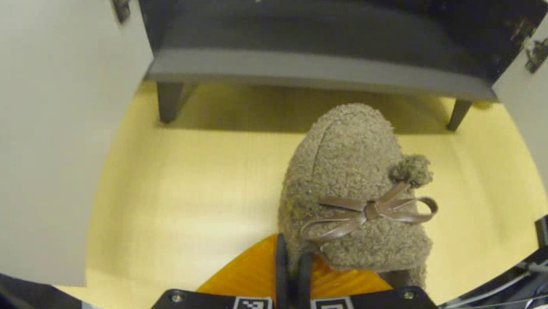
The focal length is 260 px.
camera-nearest of the spot at pixel (383, 2) and the spot at pixel (156, 73) ... The spot at pixel (156, 73)
depth of the spot at pixel (192, 188) ... 22.9 centimeters
the spot at pixel (113, 224) depth value ... 20.3 centimeters
depth of the spot at pixel (233, 220) ... 21.9 centimeters
the spot at pixel (160, 163) range from camera ... 23.7 centimeters
